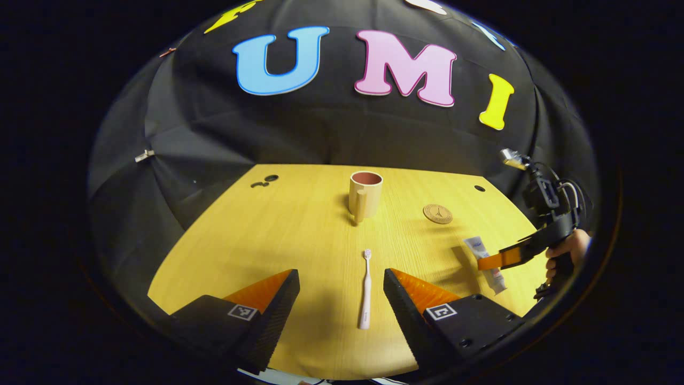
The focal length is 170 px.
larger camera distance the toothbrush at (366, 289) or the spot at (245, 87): the spot at (245, 87)
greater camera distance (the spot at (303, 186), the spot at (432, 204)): the spot at (303, 186)
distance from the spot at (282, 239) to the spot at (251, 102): 516 mm
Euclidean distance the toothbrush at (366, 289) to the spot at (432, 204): 358 mm
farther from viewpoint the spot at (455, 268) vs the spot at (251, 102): the spot at (251, 102)
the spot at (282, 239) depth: 341 mm
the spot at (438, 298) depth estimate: 79 mm
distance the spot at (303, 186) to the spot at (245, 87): 453 mm
